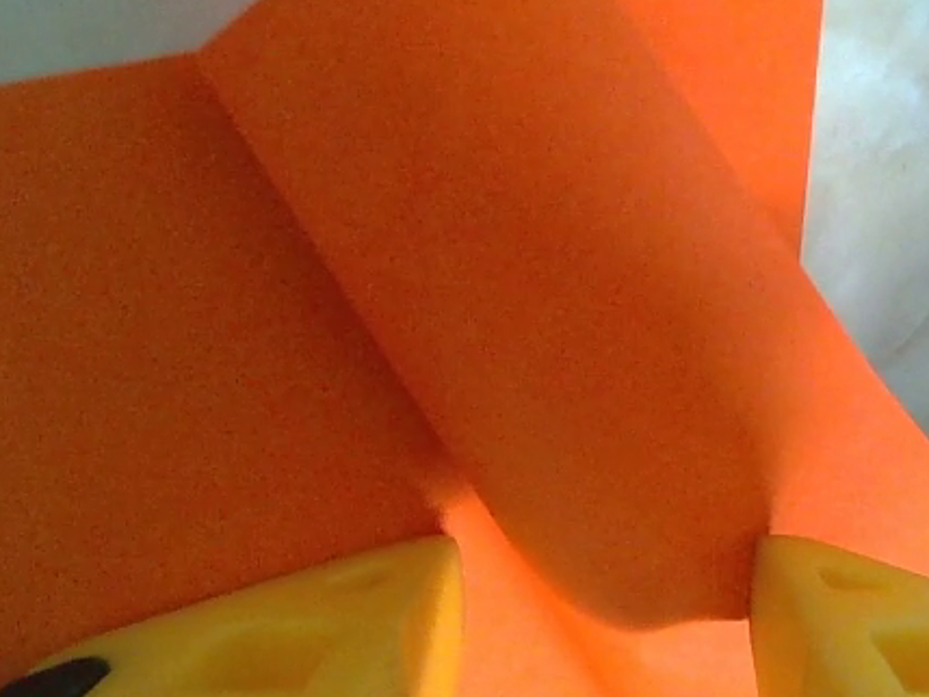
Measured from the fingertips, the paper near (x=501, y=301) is four centimetres away.
